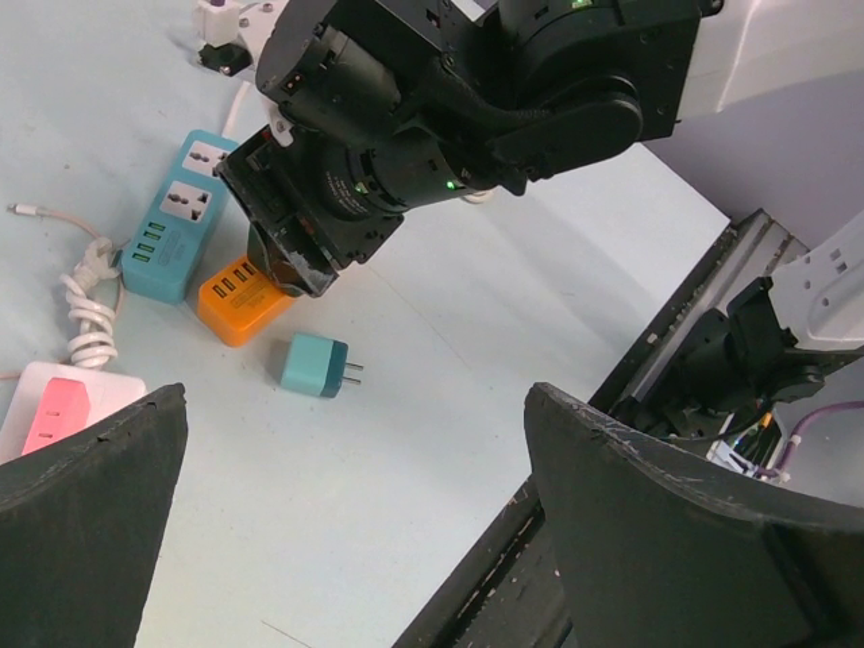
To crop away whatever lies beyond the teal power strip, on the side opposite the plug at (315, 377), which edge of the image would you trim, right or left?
Left
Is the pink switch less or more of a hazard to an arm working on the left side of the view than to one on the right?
More
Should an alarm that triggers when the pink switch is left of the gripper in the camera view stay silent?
No
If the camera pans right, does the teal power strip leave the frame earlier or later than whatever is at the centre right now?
Earlier
